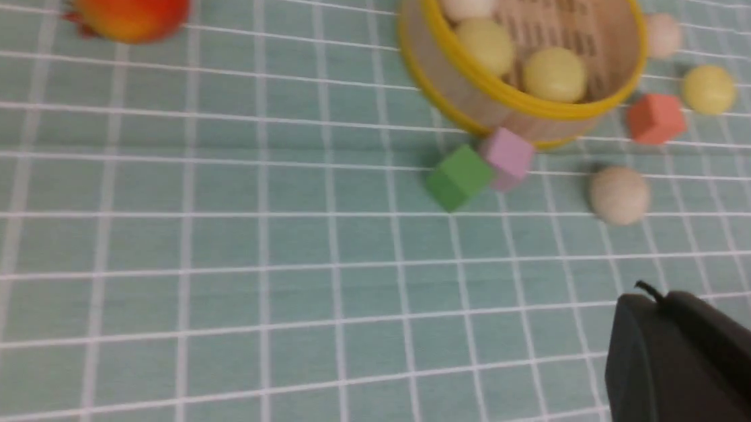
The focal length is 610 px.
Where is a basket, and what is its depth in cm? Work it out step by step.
Location: (569, 7)
Opposite edges: (400, 43), (645, 43)
Apparent size = 645 - 400 = 245 px
Physical size ~ 22.3 cm
Distance = focal length * physical size / apparent size = 610 * 22.3 / 245 = 55.5 cm
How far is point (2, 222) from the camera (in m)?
0.36
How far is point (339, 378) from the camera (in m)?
0.40
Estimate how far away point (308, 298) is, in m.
0.41
